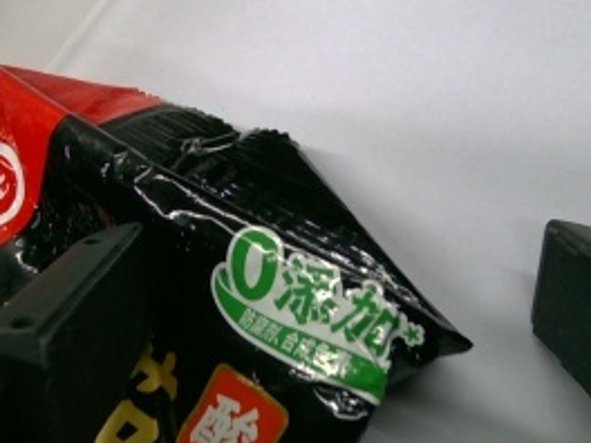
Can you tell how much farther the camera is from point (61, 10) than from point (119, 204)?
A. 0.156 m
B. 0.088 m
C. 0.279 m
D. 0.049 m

B.

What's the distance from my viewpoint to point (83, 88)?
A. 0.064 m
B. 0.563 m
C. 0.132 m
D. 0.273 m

C.

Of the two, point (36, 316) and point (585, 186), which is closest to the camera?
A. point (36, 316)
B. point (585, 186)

A.

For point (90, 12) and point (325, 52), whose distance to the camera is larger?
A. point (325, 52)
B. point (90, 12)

B.

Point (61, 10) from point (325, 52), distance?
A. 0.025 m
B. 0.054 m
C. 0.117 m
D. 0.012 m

C.

